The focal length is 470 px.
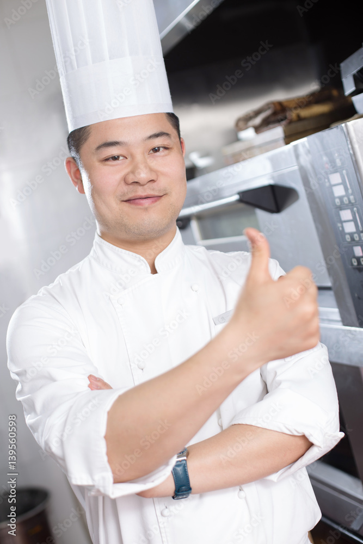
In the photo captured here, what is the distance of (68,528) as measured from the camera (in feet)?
7.57

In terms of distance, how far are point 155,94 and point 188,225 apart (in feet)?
2.77

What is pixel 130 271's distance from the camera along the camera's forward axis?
1.07m

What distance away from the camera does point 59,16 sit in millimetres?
1097

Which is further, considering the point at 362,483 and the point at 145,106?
the point at 362,483

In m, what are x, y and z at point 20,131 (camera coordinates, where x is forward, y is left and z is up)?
(2.31, 0.80, 0.69)

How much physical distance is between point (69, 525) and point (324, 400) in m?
1.94

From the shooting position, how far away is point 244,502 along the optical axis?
933mm

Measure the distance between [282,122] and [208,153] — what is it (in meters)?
0.71

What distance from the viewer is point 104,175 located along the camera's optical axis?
3.27 ft

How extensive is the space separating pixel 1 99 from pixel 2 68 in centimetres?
15

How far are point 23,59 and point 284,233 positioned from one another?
5.65 feet

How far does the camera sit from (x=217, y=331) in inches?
41.1

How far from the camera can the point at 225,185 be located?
1.54 m

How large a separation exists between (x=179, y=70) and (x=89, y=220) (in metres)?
0.87

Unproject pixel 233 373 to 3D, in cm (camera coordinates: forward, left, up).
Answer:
(58, -6, -13)

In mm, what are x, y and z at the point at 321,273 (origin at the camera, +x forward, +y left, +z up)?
(1319, -394, -5)

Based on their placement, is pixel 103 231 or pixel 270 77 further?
pixel 270 77

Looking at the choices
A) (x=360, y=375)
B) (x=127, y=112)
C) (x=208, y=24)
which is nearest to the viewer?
(x=127, y=112)

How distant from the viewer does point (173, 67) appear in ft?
6.85

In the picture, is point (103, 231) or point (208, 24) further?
point (208, 24)

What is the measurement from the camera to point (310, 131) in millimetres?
1475

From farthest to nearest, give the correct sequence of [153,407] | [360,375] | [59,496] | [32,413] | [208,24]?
[59,496], [208,24], [360,375], [32,413], [153,407]
